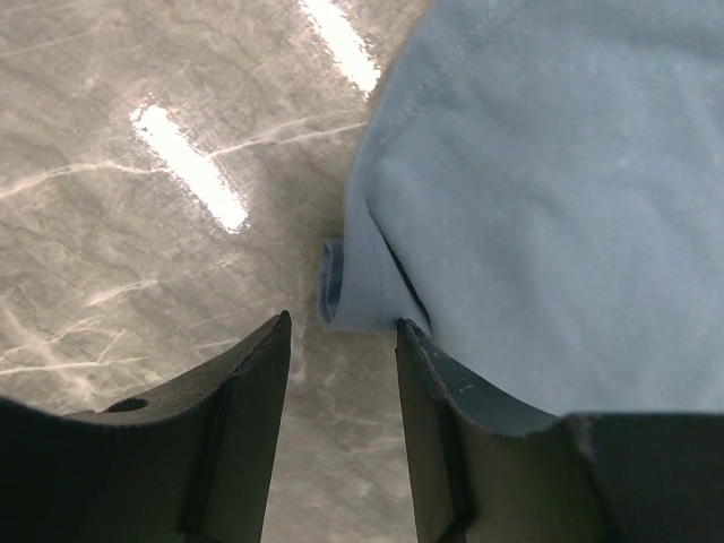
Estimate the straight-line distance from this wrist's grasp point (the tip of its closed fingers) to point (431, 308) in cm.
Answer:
3.9

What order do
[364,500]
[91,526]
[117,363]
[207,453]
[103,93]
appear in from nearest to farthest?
1. [91,526]
2. [207,453]
3. [103,93]
4. [117,363]
5. [364,500]

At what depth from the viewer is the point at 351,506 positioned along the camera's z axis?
0.20 metres

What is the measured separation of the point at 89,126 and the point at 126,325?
7.1 centimetres

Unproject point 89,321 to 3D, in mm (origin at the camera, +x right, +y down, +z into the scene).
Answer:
(-100, 18, 163)

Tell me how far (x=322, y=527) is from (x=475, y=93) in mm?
194

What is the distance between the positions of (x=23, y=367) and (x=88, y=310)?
0.04 metres

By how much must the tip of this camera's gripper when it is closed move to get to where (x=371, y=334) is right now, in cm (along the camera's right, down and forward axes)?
(1.0, 0.6, 2.5)

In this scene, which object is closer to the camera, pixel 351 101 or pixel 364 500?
pixel 351 101

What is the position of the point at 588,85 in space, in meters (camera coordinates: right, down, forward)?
(0.079, -0.066, 0.152)

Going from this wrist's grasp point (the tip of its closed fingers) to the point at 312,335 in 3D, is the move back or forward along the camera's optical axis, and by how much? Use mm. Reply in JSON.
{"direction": "forward", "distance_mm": 23}

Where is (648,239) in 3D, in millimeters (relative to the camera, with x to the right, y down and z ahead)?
(113, -14, 171)

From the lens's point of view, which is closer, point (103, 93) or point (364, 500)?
point (103, 93)

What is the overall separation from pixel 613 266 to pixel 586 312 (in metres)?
0.02

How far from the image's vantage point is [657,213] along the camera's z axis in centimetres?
16.8

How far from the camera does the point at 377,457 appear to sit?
0.19 meters

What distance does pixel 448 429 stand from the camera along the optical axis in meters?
0.07

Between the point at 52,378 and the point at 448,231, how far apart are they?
0.16 meters

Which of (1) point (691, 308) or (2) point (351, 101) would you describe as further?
(1) point (691, 308)

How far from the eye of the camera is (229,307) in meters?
0.17

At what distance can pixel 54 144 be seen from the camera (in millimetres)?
144

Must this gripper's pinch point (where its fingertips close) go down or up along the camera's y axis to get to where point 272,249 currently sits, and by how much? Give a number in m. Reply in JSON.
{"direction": "up", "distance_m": 0.027}

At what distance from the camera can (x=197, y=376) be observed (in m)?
0.09

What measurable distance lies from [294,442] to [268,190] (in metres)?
0.10

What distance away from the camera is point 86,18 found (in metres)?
0.13

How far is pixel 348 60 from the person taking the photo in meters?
0.14

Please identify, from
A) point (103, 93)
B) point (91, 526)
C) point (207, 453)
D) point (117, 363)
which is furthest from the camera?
point (117, 363)
